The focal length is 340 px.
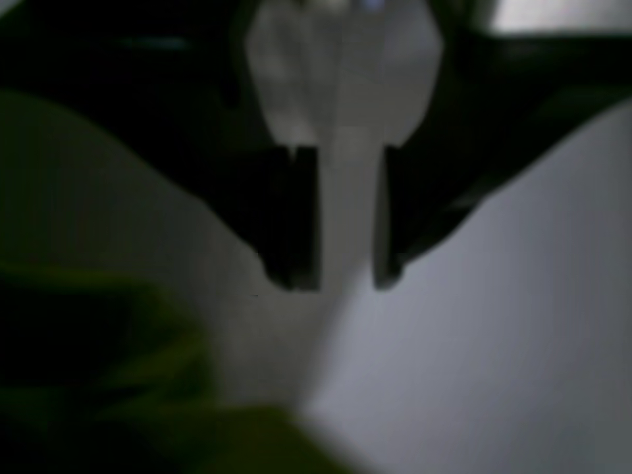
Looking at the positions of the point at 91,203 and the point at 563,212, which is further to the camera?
the point at 563,212

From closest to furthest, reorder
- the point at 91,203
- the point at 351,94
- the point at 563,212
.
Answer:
the point at 91,203 → the point at 351,94 → the point at 563,212

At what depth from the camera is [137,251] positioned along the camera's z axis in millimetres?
135

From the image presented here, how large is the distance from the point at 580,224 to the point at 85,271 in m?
0.327

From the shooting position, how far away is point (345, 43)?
7.11 inches

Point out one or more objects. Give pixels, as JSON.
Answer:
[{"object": "blurred T-shirt", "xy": [237, 441]}]

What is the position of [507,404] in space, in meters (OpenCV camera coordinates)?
(0.127, 0.110, 0.223)

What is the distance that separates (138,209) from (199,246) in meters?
0.025

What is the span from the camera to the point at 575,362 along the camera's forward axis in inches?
10.19

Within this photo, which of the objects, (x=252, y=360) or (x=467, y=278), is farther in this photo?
(x=467, y=278)

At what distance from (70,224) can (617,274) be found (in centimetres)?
38.7

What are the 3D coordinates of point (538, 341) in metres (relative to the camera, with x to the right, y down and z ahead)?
(0.160, 0.075, 0.240)

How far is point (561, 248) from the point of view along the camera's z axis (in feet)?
0.841

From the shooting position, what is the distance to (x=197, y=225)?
0.144m

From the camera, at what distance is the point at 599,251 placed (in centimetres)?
27.9

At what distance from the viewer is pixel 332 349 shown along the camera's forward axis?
6.62 inches

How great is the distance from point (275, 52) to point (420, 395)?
0.195 m

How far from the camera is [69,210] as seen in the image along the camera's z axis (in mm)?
128
